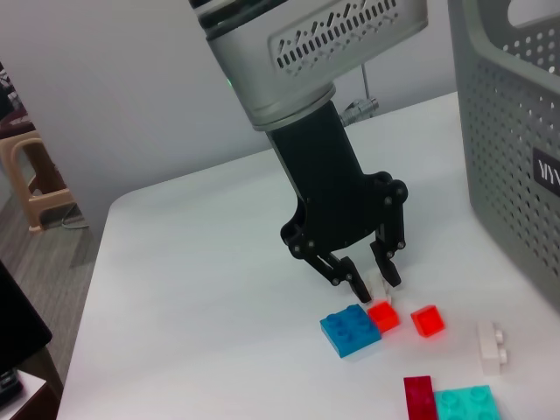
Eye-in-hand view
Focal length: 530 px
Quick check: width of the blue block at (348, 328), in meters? 0.031
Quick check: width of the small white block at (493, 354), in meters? 0.012
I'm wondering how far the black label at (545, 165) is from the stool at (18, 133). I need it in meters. 2.226
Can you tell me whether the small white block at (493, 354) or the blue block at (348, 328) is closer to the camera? small white block
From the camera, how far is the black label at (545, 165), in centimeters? 29.5
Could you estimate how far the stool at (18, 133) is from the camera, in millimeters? 2142
